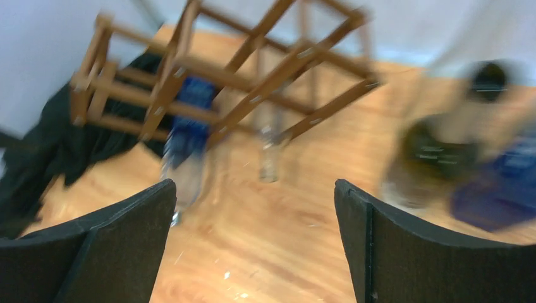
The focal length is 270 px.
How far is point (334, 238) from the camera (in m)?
0.42
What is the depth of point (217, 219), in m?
0.48
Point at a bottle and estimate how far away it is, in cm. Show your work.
Location: (436, 158)
Edge pixels: (427, 116), (473, 167)
Apparent span = sqrt((473 - 427)^2 + (167 - 116)^2) = 69 px
Actual span ≈ 5.8 cm
Depth = focal length * actual span / apparent span = 270 * 5.8 / 69 = 22.7 cm
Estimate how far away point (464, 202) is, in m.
0.35
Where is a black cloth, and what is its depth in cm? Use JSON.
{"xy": [73, 146], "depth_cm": 56.5}
